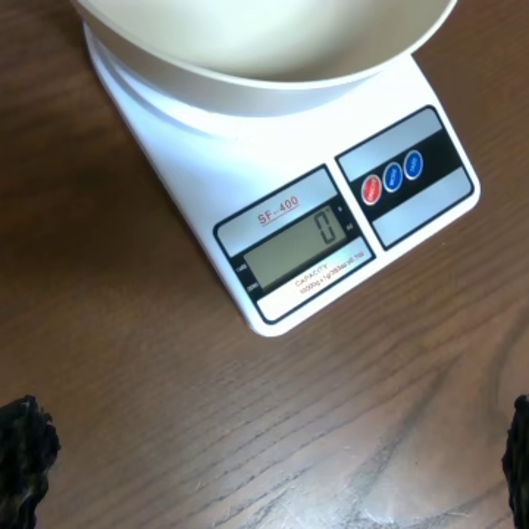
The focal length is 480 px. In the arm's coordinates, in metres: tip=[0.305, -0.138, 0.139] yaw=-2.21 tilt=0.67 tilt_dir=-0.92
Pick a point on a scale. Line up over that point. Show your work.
Scale: at (315, 190)
Spot straight below the gripper: (218, 385)
Error right in the image ≈ 0.043 m
Error up in the image ≈ 0.095 m
Image right, in the arm's axes = (cos(yaw), sin(yaw)) = (cos(-2.21), sin(-2.21)) = (-0.597, -0.803)
Image up, in the arm's axes = (-sin(yaw), cos(yaw)) = (0.803, -0.597)
Move = error right × image right + error up × image up = 0.043 × (-0.597, -0.803) + 0.095 × (0.803, -0.597) = (0.051, -0.091) m
Target = tip + move = (0.305, -0.138) + (0.051, -0.091) = (0.356, -0.229) m
Distance to move = √(0.051² + (-0.091)²) = 0.104 m
Lined up before the move (within 0.02 m)? 0.104 ≥ 0.02, so no
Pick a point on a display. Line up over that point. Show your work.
Display: at (315, 234)
Spot straight below the gripper: (218, 385)
Error right in the image ≈ 0.044 m
Error up in the image ≈ 0.074 m
Image right, in the arm's axes = (cos(yaw), sin(yaw)) = (cos(-2.21), sin(-2.21)) = (-0.597, -0.803)
Image up, in the arm's axes = (-sin(yaw), cos(yaw)) = (0.803, -0.597)
Move = error right × image right + error up × image up = 0.044 × (-0.597, -0.803) + 0.074 × (0.803, -0.597) = (0.033, -0.080) m
Target = tip + move = (0.305, -0.138) + (0.033, -0.080) = (0.338, -0.218) m
Distance to move = √(0.033² + (-0.080)²) = 0.087 m
Lined up before the move (within 0.02 m)? 0.087 ≥ 0.02, so no
